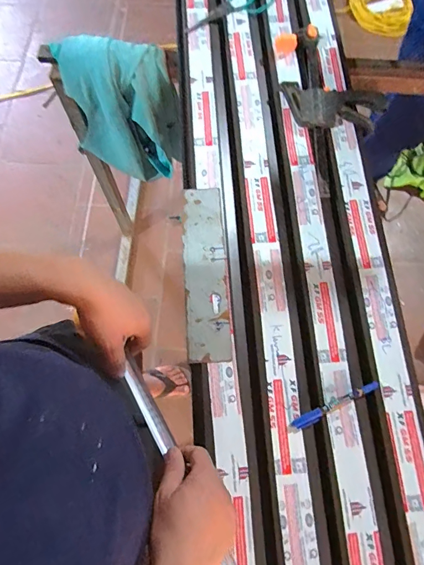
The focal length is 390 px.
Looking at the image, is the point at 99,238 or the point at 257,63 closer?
the point at 257,63

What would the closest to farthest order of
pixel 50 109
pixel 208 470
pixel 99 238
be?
pixel 208 470, pixel 99 238, pixel 50 109

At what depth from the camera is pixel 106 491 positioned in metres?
0.324

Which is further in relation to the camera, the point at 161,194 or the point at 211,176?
the point at 161,194

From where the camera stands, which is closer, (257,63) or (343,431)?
(343,431)

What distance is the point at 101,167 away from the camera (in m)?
1.348

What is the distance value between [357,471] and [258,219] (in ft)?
1.346

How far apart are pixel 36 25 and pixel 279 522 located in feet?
8.410

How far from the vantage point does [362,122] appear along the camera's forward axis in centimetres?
72.4

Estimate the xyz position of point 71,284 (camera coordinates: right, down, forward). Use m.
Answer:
(-0.160, 0.002, 0.443)

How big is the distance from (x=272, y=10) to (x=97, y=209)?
42.64 inches

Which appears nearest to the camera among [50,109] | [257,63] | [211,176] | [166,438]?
[166,438]

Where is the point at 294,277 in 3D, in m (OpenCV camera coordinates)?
(0.133, -0.008, 0.630)

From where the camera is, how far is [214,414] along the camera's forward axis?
56.2 centimetres

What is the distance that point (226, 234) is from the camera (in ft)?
2.149

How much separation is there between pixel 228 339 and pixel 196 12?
0.704 meters

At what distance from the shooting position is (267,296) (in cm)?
61.7

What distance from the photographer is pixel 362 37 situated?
211.4cm

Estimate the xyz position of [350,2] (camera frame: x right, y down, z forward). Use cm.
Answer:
(76.8, -155.8, 215.7)

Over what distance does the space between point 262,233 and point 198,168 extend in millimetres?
170

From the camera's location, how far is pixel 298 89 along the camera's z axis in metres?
0.738

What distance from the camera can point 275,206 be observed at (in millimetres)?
674

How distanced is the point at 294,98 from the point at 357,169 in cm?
18.5
